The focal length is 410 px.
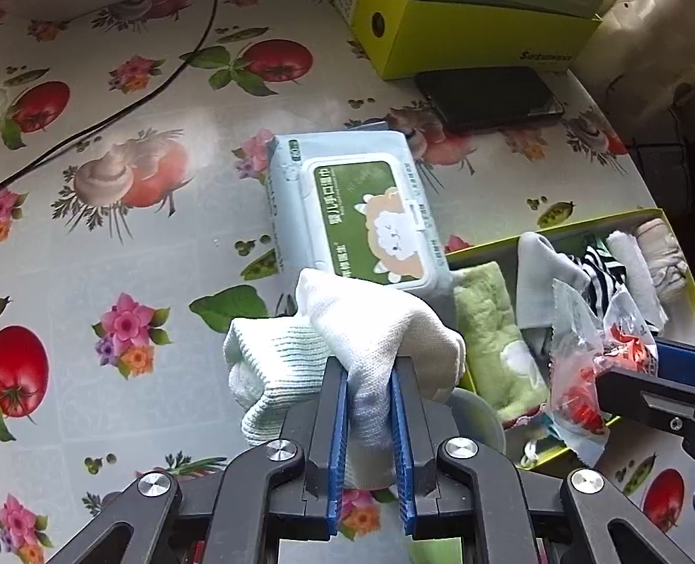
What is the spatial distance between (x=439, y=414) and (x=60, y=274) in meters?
0.284

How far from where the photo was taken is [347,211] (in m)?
0.227

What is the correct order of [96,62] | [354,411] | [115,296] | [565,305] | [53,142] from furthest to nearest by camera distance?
[96,62], [53,142], [115,296], [565,305], [354,411]

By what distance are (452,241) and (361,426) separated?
0.730 feet

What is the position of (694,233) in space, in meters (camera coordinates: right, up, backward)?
(0.827, 0.108, -0.714)

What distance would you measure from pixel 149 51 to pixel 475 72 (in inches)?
13.40

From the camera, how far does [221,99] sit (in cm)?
32.3

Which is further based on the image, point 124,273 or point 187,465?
point 124,273

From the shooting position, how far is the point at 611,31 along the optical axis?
364 mm

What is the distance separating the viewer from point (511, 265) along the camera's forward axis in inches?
11.27

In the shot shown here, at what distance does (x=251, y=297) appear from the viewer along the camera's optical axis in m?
0.270

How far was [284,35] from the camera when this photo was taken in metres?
0.364

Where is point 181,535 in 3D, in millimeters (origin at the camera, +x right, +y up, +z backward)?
(-33, -50, -65)

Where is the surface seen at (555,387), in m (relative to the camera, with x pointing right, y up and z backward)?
(0.077, -0.040, -0.136)

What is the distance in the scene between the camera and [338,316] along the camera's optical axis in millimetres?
119

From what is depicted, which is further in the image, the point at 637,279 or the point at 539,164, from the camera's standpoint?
the point at 539,164

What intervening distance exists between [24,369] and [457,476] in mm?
297

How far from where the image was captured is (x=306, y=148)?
0.810 ft

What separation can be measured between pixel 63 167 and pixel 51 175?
0.043ft

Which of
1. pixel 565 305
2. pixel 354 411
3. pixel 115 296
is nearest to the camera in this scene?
pixel 354 411

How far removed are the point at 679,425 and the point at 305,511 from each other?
126 mm

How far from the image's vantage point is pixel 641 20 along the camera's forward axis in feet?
1.067

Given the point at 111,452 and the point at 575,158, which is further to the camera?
the point at 575,158
